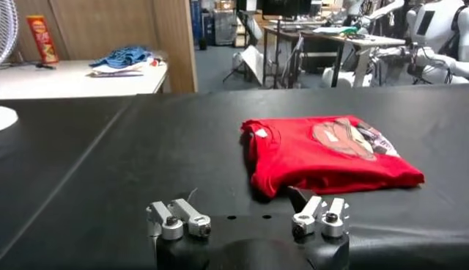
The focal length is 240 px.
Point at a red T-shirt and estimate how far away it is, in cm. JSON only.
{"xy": [327, 155], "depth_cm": 39.1}
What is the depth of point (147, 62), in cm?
98.7
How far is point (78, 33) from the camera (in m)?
1.27
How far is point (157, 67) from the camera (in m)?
1.07
